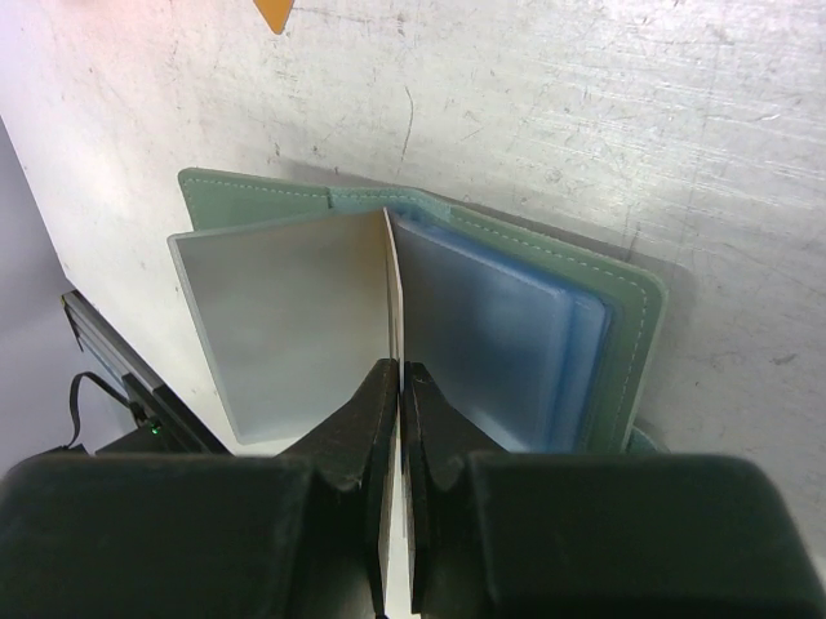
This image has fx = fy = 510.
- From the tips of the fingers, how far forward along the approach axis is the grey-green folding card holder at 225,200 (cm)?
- 5.2 centimetres
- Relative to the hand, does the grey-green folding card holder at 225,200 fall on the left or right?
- Left
